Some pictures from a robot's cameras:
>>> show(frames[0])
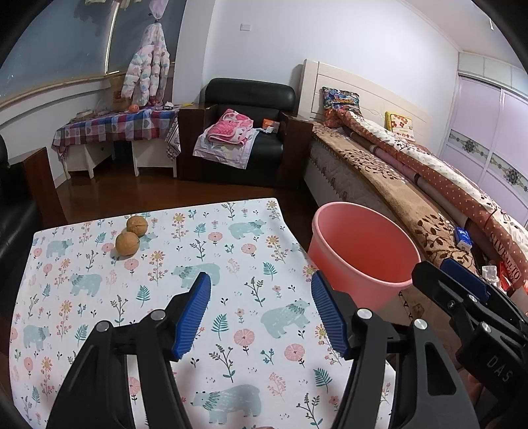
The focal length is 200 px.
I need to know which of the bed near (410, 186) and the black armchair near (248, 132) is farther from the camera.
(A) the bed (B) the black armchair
B
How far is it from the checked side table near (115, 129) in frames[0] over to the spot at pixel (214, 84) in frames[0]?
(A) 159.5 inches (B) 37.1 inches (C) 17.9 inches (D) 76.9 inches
B
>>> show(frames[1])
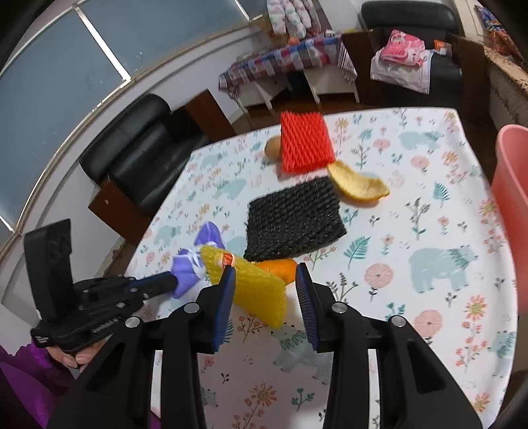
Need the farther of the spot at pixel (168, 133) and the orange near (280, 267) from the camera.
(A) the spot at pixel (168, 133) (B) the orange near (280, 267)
A
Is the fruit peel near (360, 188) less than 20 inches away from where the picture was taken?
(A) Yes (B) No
A
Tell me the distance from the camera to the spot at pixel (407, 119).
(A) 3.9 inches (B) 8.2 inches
B
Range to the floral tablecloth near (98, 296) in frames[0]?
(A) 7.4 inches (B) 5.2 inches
A
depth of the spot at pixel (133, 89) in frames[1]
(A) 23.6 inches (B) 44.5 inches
B
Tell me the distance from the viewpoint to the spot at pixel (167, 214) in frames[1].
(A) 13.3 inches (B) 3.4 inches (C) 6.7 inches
A
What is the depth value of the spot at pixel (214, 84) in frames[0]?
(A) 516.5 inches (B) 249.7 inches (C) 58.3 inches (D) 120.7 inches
C
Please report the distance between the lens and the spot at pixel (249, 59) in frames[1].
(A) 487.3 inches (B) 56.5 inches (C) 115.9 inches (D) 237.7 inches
B
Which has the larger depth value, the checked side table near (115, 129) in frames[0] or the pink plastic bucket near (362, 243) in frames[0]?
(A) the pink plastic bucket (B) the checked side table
B
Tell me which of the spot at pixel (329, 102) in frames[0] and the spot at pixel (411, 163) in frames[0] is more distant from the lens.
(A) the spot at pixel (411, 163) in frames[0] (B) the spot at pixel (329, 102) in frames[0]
B
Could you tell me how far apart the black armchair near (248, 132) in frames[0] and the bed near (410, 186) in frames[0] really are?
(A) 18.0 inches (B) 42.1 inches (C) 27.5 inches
B
